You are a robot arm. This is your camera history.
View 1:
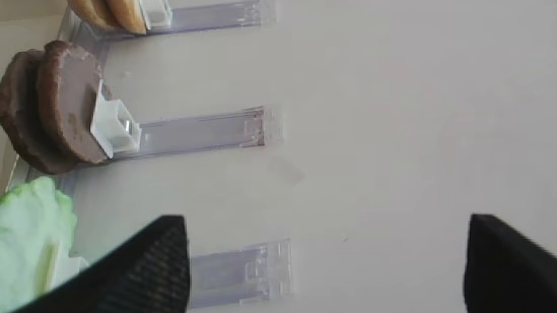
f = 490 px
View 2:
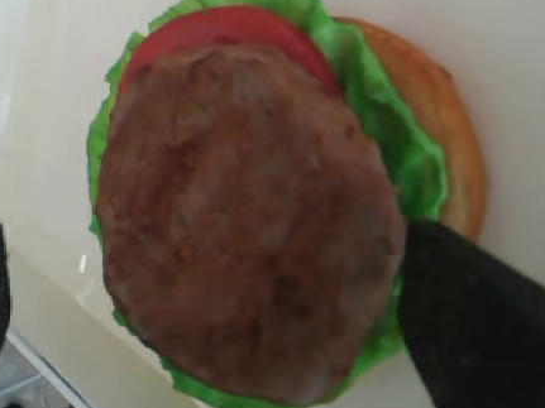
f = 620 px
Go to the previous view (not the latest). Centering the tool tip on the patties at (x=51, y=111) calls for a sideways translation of 17.5 centimetres left.
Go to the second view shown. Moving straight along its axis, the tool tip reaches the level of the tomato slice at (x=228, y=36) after 5.7 centimetres.
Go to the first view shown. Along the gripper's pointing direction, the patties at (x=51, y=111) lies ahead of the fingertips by 20.2 centimetres.
